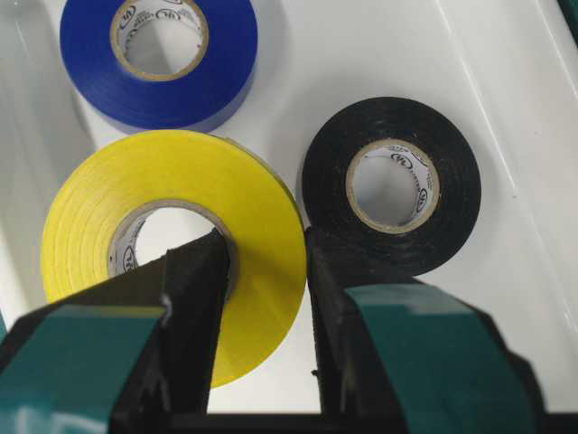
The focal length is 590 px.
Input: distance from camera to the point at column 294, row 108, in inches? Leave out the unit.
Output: 9.7
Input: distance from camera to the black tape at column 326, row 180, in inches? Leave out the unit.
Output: 8.7
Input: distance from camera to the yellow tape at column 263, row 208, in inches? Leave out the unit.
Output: 5.6
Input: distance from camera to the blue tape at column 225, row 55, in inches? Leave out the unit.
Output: 8.8
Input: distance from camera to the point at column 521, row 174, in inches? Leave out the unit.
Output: 9.8
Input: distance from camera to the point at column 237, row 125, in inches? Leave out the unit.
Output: 9.5
